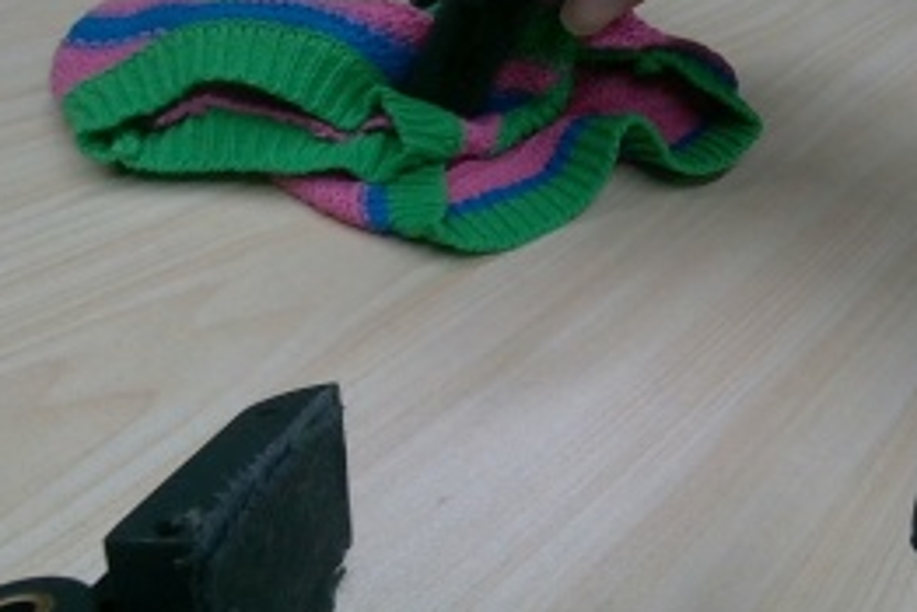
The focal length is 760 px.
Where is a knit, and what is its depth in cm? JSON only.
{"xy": [225, 75], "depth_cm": 21.9}
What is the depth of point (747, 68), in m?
0.326
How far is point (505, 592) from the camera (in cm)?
15.8
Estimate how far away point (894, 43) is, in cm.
36.4
